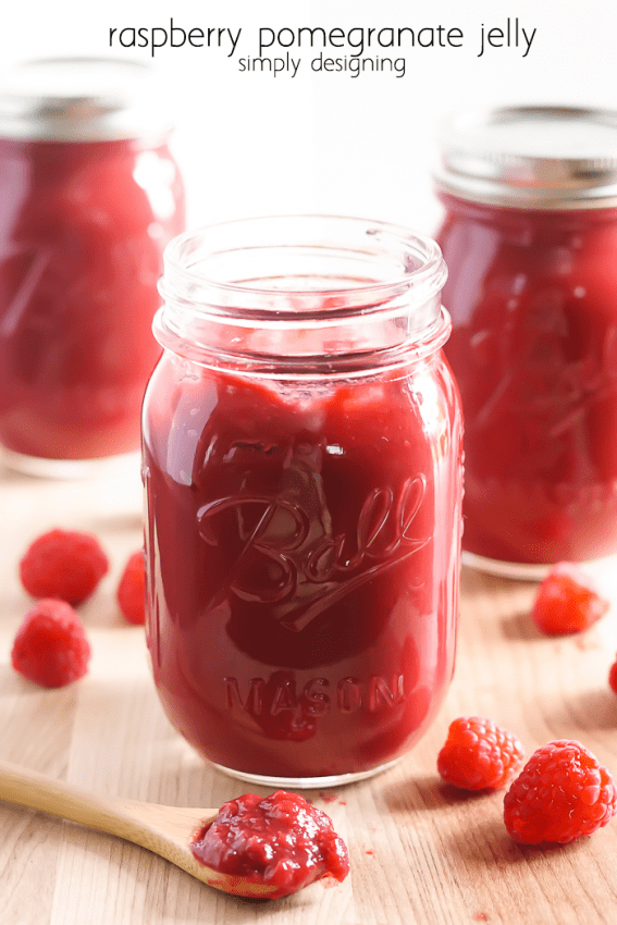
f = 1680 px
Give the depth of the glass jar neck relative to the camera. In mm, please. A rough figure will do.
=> 397
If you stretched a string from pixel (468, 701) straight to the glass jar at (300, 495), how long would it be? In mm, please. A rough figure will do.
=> 109
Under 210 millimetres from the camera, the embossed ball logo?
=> No.
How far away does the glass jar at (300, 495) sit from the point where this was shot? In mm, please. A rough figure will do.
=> 392
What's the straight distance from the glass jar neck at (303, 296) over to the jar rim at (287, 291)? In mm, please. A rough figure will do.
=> 20
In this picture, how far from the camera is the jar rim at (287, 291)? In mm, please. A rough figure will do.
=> 416
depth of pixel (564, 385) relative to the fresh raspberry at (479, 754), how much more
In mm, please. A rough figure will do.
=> 76
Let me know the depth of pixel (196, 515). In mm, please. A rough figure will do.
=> 403
